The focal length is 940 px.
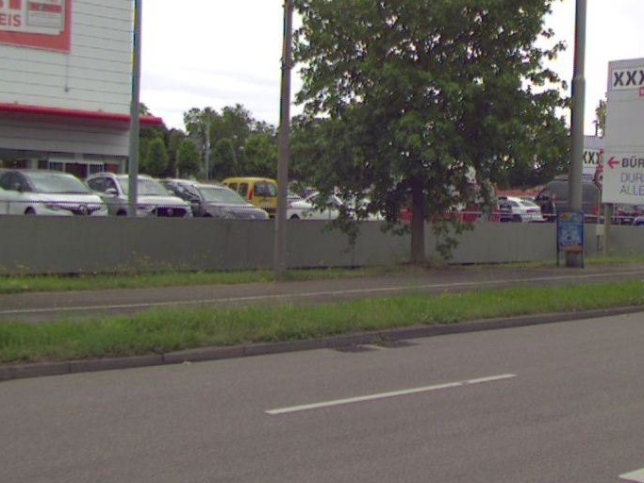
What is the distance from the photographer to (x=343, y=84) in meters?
20.7

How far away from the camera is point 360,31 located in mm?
18050

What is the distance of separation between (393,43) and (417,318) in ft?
24.1

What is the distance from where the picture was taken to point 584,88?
21.3 metres

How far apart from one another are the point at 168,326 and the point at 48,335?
139cm

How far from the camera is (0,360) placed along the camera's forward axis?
29.4 feet

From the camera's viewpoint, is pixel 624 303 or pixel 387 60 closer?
pixel 624 303

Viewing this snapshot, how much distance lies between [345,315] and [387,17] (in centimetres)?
864

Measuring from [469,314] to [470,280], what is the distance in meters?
4.57

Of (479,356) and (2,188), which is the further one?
(2,188)

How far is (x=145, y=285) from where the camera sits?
1529 centimetres

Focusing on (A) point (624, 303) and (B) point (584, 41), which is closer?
(A) point (624, 303)

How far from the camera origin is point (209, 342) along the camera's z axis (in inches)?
410

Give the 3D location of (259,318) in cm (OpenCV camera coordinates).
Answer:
(-74, 88, 1129)

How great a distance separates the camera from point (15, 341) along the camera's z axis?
30.7ft

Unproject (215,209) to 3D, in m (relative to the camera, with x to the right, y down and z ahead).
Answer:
(-2.83, -0.82, 25.18)

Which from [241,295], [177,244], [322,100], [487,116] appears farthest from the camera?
[177,244]

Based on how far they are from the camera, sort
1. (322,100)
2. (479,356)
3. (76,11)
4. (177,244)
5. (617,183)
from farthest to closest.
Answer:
(76,11)
(617,183)
(177,244)
(322,100)
(479,356)

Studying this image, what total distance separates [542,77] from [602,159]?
1020 cm

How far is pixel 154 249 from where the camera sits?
2279cm

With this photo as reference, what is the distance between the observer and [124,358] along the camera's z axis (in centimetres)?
962

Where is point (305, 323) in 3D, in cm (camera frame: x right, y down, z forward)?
(-19, 93, 1114)

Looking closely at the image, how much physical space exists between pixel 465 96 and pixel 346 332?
326 inches
